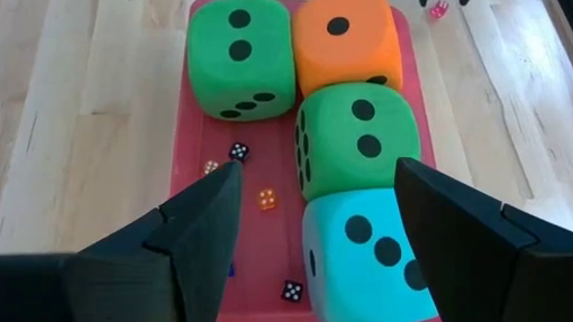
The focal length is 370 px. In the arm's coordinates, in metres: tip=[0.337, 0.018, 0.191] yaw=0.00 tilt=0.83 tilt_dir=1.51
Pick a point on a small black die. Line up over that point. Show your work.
Small black die: at (291, 294)
Spot straight below the gripper: (287, 257)
Gap right in the image ≈ 0.003 m
Gap up in the image ≈ -0.026 m
Image right, in the arm's axes = (cos(yaw), sin(yaw)) = (cos(0.00), sin(0.00)) = (1.000, 0.000)
Image up, in the arm's axes = (-sin(yaw), cos(yaw)) = (0.000, 1.000)
Move = gap right · image right + gap up · image up = 0.003 · (1.000, 0.000) + (-0.026) · (0.000, 1.000) = (0.003, -0.026) m
New position = tip + move = (0.337, 0.018) + (0.003, -0.026) = (0.340, -0.008) m
Length of the move = √(0.003² + (-0.026)²) = 0.026 m
Lined up already (within 0.02 m)? 0.026 ≥ 0.02, so no
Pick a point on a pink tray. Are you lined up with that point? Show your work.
Pink tray: at (266, 256)
Spot straight below the gripper: (287, 257)
Gap right in the image ≈ -0.016 m
Gap up in the image ≈ 0.001 m
Image right, in the arm's axes = (cos(yaw), sin(yaw)) = (cos(0.00), sin(0.00)) = (1.000, 0.000)
Image up, in the arm's axes = (-sin(yaw), cos(yaw)) = (0.000, 1.000)
Move = gap right · image right + gap up · image up = -0.016 · (1.000, 0.000) + 0.001 · (0.000, 1.000) = (-0.016, 0.001) m
New position = tip + move = (0.337, 0.018) + (-0.016, 0.001) = (0.321, 0.019) m
Length of the move = √((-0.016)² + 0.001²) = 0.016 m
Lined up (within 0.02 m)? 0.016 < 0.02, so yes
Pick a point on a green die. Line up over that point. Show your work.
Green die: at (356, 130)
Spot straight below the gripper: (287, 257)
Gap right in the image ≈ 0.042 m
Gap up in the image ≈ 0.074 m
Image right, in the arm's axes = (cos(yaw), sin(yaw)) = (cos(0.00), sin(0.00)) = (1.000, 0.000)
Image up, in the arm's axes = (-sin(yaw), cos(yaw)) = (0.000, 1.000)
Move = gap right · image right + gap up · image up = 0.042 · (1.000, 0.000) + 0.074 · (0.000, 1.000) = (0.042, 0.074) m
New position = tip + move = (0.337, 0.018) + (0.042, 0.074) = (0.379, 0.092) m
Length of the move = √(0.042² + 0.074²) = 0.085 m
Lined up already (within 0.02 m)? 0.085 ≥ 0.02, so no
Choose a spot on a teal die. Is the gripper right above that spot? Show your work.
Teal die: at (366, 284)
Spot straight below the gripper: (287, 257)
Gap right in the image ≈ 0.042 m
Gap up in the image ≈ -0.022 m
Image right, in the arm's axes = (cos(yaw), sin(yaw)) = (cos(0.00), sin(0.00)) = (1.000, 0.000)
Image up, in the arm's axes = (-sin(yaw), cos(yaw)) = (0.000, 1.000)
Move = gap right · image right + gap up · image up = 0.042 · (1.000, 0.000) + (-0.022) · (0.000, 1.000) = (0.042, -0.022) m
New position = tip + move = (0.337, 0.018) + (0.042, -0.022) = (0.379, -0.004) m
Length of the move = √(0.042² + (-0.022)²) = 0.047 m
Lined up (within 0.02 m)? 0.047 ≥ 0.02, so no
